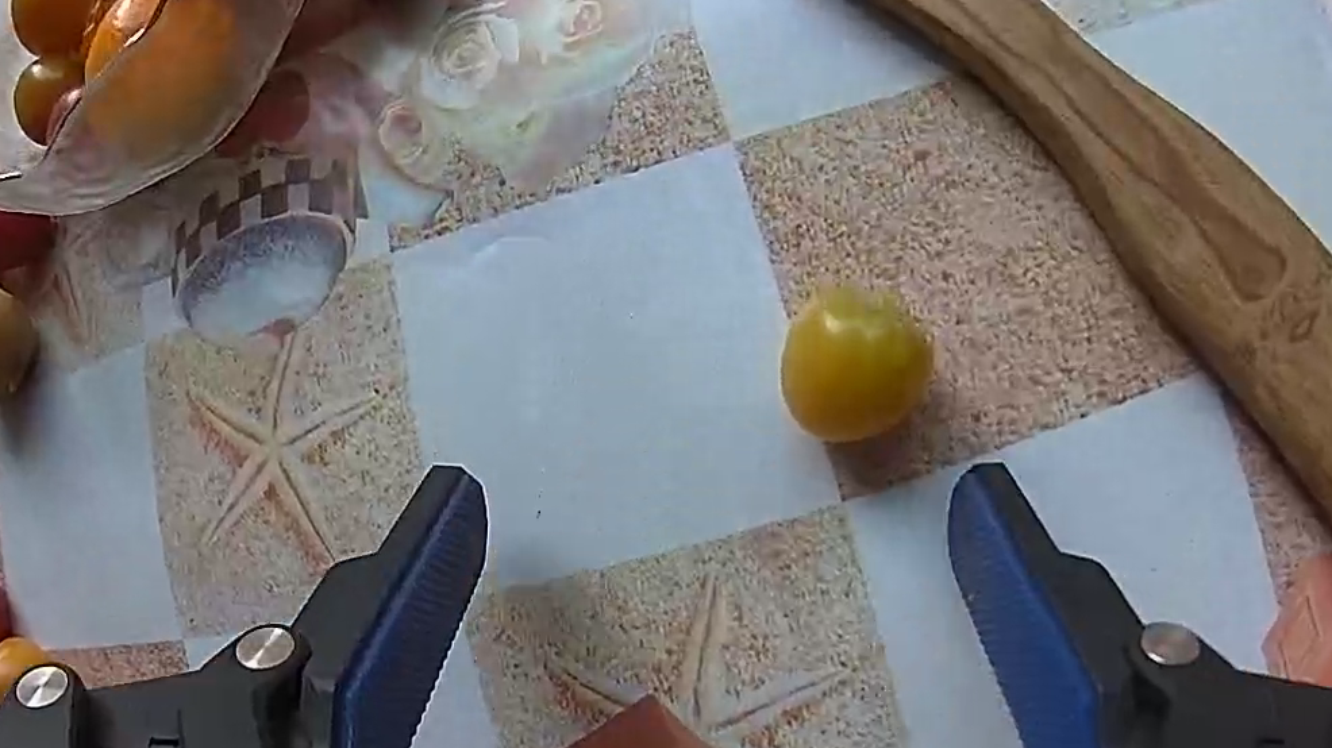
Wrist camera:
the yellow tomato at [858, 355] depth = 11.2 centimeters
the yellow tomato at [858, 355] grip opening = 2.1 centimeters
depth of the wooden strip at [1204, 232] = 11.6 centimeters
